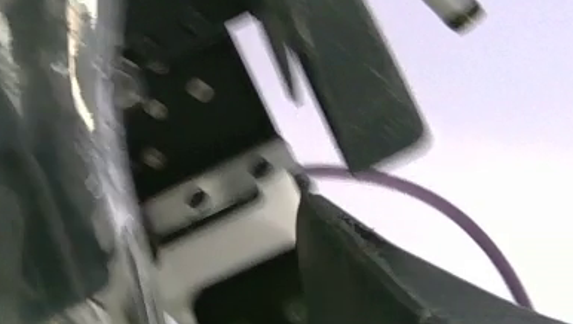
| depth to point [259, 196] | 19.6 cm. |
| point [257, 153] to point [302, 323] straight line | 5.1 cm. |
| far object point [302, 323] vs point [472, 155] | Point [472, 155]. |
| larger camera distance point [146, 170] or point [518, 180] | Point [518, 180]. |
